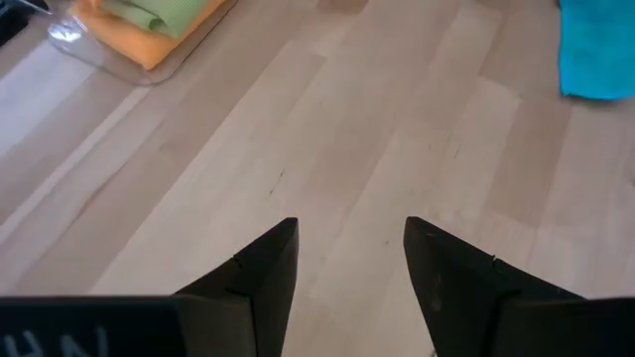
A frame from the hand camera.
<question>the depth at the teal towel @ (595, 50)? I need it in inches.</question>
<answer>12.7</answer>
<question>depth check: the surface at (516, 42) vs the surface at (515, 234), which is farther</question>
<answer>surface at (516, 42)</answer>
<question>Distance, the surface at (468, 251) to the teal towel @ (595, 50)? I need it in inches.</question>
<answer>14.7</answer>
